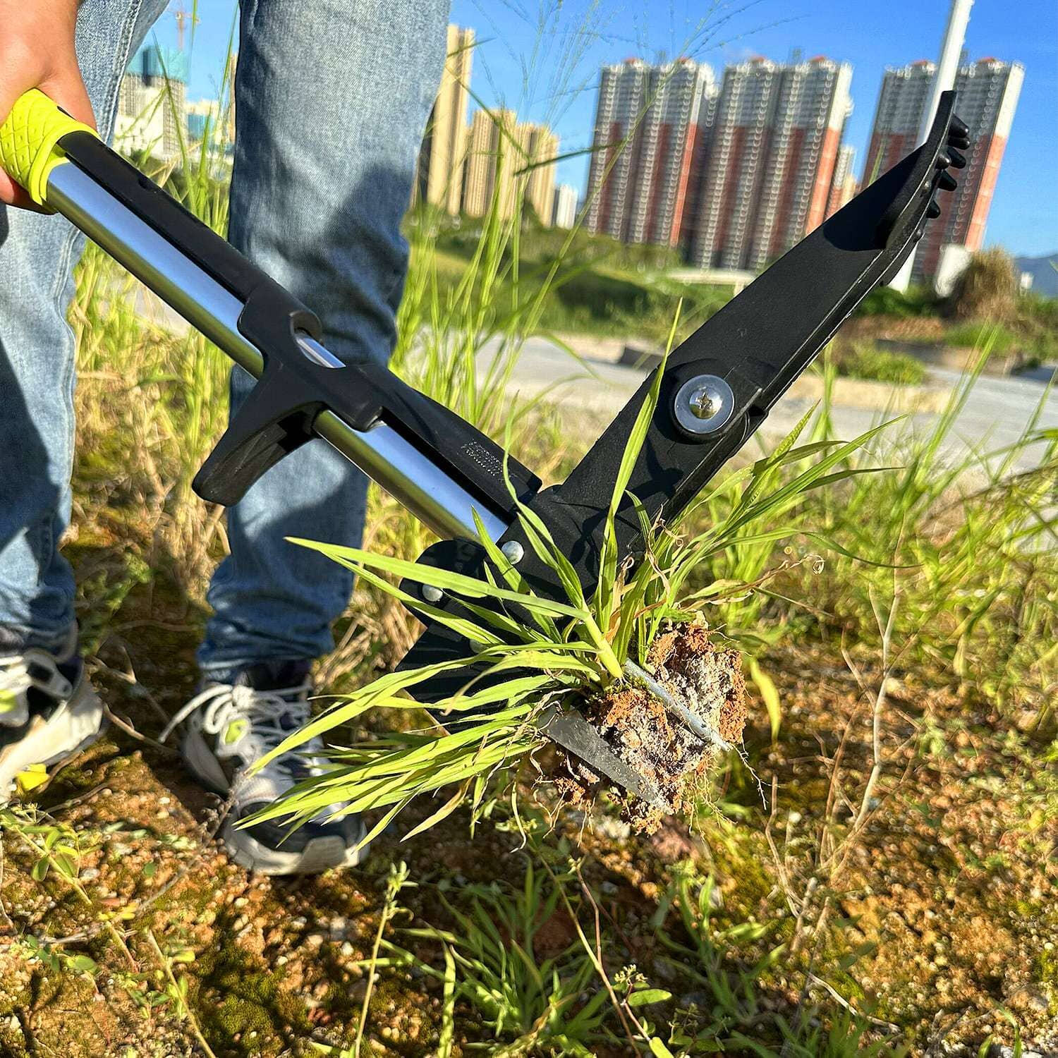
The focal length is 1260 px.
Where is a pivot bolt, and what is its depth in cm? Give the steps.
Pixel: (702, 404)
Edge pixels: (680, 429), (726, 381)
Size in pixels = √((726 - 680)² + (429 - 381)²) = 66 px
Actual size ≈ 3.7 cm
Depth = focal length × actual size / size in pixels = 1260 × 3.7 / 66 = 70.6 cm
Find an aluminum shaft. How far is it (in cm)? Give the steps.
Pixel: (226, 334)
Edge pixels: (51, 175), (499, 537)
Size in pixels = √((499 - 51)² + (537 - 175)²) = 576 px
Actual size ≈ 35.1 cm
Depth = focal length × actual size / size in pixels = 1260 × 35.1 / 576 = 76.8 cm
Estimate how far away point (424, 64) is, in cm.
91.8
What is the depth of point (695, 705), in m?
0.732
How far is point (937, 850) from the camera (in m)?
1.000
